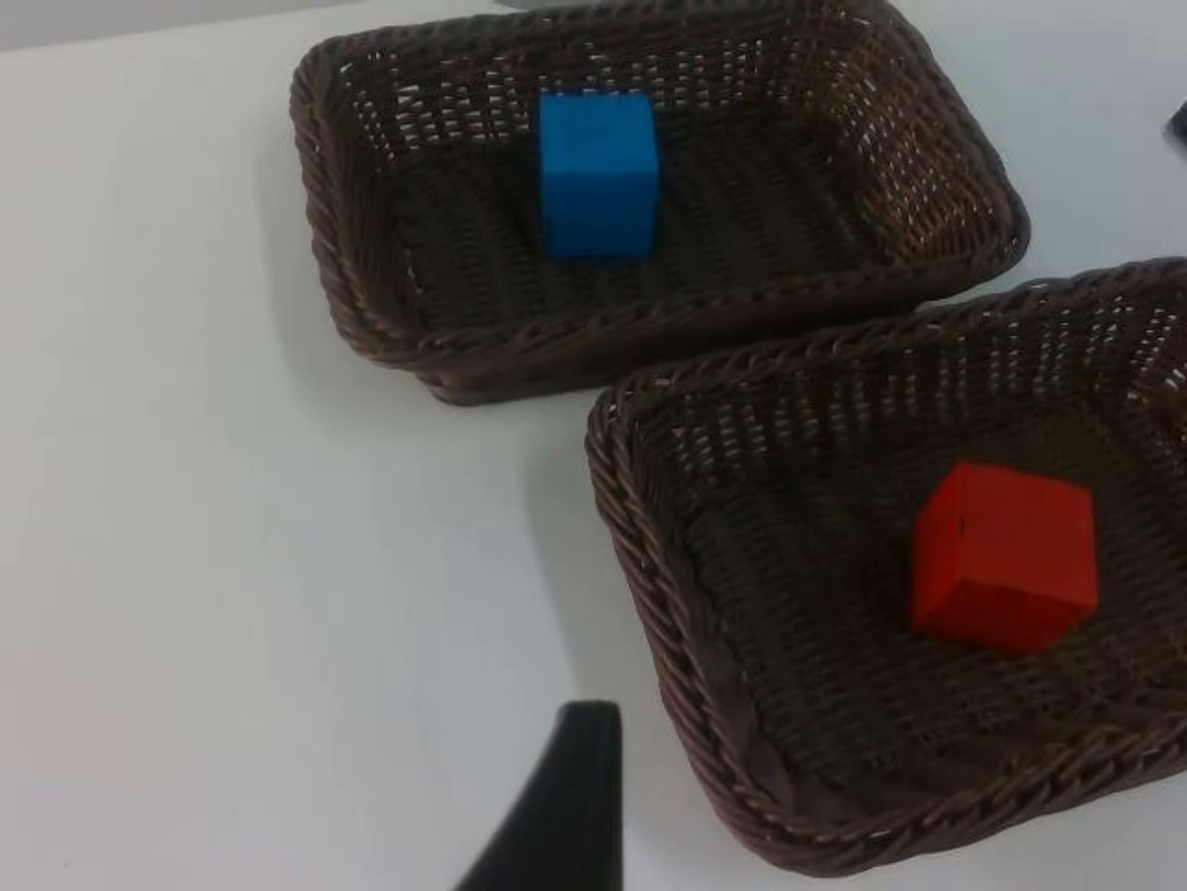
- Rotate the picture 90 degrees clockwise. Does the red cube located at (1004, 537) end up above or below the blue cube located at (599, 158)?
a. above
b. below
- b
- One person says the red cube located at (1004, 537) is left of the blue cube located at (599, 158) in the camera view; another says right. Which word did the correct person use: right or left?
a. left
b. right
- b
